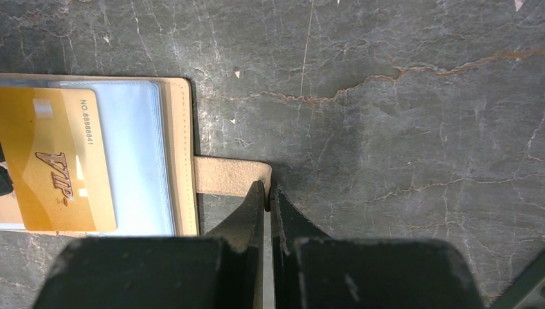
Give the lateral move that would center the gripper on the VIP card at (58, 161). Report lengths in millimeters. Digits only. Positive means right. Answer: -118
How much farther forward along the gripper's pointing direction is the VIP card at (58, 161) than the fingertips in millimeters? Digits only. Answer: 13
